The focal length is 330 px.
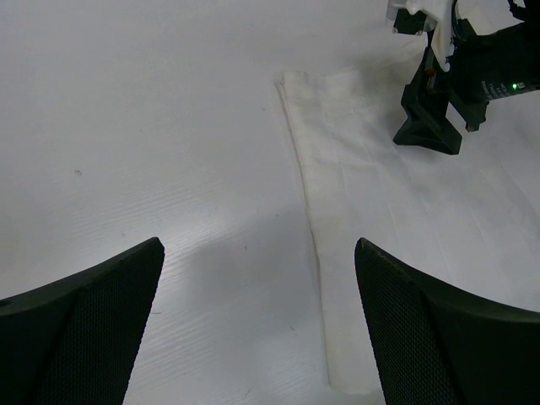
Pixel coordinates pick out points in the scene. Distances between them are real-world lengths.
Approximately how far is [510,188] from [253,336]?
37.1cm

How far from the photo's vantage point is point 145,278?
0.418 ft

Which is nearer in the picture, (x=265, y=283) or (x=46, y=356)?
(x=46, y=356)

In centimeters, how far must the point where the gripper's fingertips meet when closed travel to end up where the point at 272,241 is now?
22.1

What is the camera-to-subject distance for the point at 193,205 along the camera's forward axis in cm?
36.1

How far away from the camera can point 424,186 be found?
40.2 cm

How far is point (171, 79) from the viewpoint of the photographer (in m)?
0.38

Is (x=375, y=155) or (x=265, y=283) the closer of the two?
(x=265, y=283)

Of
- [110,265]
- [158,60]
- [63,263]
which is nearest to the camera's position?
[110,265]

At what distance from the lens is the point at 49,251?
33.2cm

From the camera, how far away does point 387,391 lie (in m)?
0.10

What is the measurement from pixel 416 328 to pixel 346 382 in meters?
0.32

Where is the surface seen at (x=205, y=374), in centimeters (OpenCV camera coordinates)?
(-6.6, 17.3, 33.8)

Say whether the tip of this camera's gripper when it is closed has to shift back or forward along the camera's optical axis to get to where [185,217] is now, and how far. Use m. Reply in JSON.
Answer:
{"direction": "forward", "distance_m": 0.208}

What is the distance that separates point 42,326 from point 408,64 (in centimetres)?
47.2

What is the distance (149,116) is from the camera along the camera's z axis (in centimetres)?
36.8

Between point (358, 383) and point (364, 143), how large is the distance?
274 millimetres

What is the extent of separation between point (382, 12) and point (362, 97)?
0.13 metres

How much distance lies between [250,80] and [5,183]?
0.28 metres

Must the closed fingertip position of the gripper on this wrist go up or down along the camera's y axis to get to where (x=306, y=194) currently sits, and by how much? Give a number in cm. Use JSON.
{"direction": "up", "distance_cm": 2.9}

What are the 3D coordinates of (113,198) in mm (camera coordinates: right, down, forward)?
(-166, -7, 349)

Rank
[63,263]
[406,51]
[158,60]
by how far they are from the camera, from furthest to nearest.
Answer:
[406,51]
[158,60]
[63,263]

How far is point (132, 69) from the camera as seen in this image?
372 millimetres

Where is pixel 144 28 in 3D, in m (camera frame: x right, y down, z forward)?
(-0.146, -0.206, 0.382)

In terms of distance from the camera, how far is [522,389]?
5.4 cm

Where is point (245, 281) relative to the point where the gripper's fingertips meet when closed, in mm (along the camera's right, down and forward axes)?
(-20, 65, 208)

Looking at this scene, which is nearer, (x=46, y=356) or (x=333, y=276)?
(x=46, y=356)
